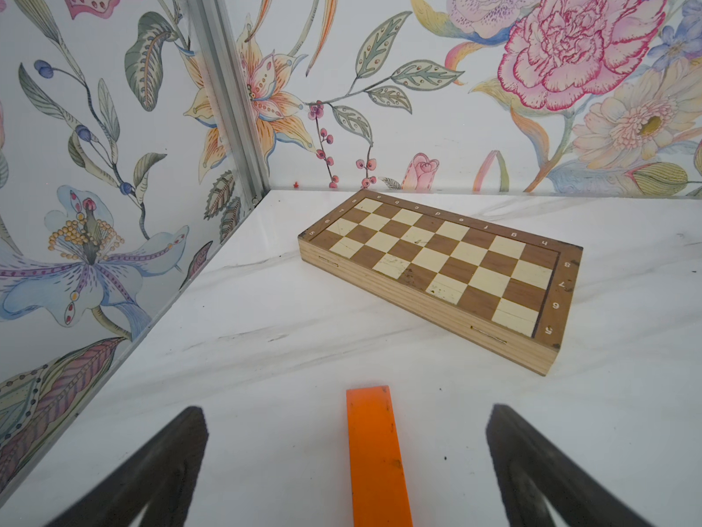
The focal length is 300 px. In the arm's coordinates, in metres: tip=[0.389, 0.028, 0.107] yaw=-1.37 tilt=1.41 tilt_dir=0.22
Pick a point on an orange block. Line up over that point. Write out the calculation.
Orange block: pixel (374, 455)
Going straight down, the gripper lands at: (363, 515)
Offset right in the image ≈ 0.007 m
Offset up in the image ≈ 0.024 m
Image right, in the arm's axes = (cos(yaw), sin(yaw)) = (cos(-1.37), sin(-1.37)) = (0.199, -0.980)
Image up, in the arm's axes = (-sin(yaw), cos(yaw)) = (0.980, 0.199)
Move = offset right * image right + offset up * image up = 0.007 * (0.199, -0.980) + 0.024 * (0.980, 0.199) = (0.025, -0.002) m
Goal = tip + move = (0.389, 0.028) + (0.025, -0.002) = (0.414, 0.026) m
Length of the move = sqrt(0.025^2 + (-0.002)^2) = 0.025 m
Lined up before moving (within 0.02 m)? 0.025 >= 0.02, so no
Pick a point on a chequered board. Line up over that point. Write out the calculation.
Chequered board: pixel (437, 265)
Going straight down, the gripper lands at: (363, 515)
Offset right in the image ≈ 0.072 m
Offset up in the image ≈ 0.157 m
Image right, in the arm's axes = (cos(yaw), sin(yaw)) = (cos(-1.37), sin(-1.37)) = (0.199, -0.980)
Image up, in the arm's axes = (-sin(yaw), cos(yaw)) = (0.980, 0.199)
Move = offset right * image right + offset up * image up = 0.072 * (0.199, -0.980) + 0.157 * (0.980, 0.199) = (0.168, -0.039) m
Goal = tip + move = (0.389, 0.028) + (0.168, -0.039) = (0.557, -0.011) m
Length of the move = sqrt(0.168^2 + (-0.039)^2) = 0.172 m
Lined up before moving (within 0.02 m)? 0.172 >= 0.02, so no
